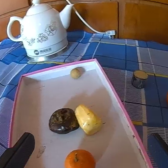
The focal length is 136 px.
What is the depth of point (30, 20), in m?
0.319
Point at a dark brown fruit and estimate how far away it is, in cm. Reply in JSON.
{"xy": [62, 120], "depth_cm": 19.9}
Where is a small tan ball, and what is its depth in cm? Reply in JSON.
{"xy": [75, 73], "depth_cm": 29.8}
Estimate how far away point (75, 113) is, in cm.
21.2
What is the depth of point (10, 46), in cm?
53.1
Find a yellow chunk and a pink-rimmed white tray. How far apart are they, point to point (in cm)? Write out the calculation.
Yellow chunk: pixel (88, 119), depth ≈ 19.4 cm
Pink-rimmed white tray: pixel (112, 91), depth ≈ 23.9 cm
Offset in the image plane ≈ 5.9 cm
Depth offset = 23.9 - 19.4 = 4.5 cm
Distance = √(offset in the image plane² + depth offset²) = √(5.9² + 4.5²) = 7.4 cm
